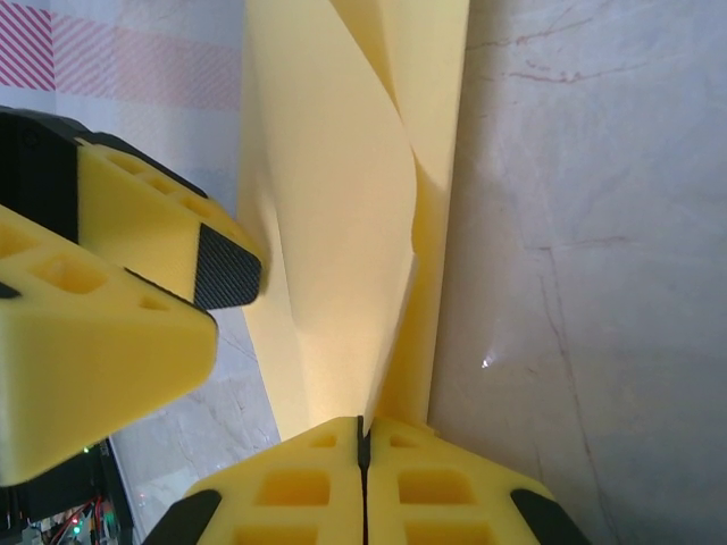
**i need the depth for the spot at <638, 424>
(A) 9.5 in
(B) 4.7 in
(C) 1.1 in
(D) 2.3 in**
D

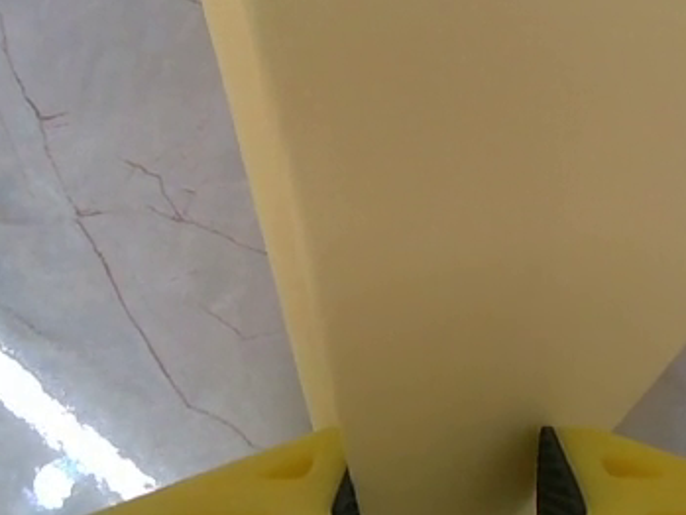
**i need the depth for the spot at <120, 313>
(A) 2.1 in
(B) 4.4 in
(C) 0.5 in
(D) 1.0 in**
B

